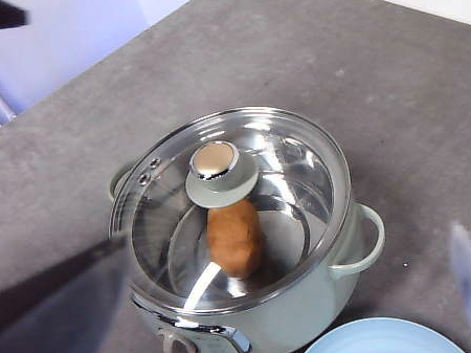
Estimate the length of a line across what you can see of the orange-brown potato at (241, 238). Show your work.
Real size ~ 5.4 cm
Endpoints: (207, 238), (261, 238)
Size in the image = 261 - 207 = 54 px
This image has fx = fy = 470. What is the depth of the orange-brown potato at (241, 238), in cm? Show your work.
Distance = focal length * real size / size in the image = 470 * 5.4 / 54 = 47.0 cm
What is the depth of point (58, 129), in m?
0.786
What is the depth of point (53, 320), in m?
0.094
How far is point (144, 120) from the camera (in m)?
0.763
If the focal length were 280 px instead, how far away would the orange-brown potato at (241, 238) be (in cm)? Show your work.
Distance = focal length * real size / size in the image = 280 * 5.4 / 54 = 28.0 cm
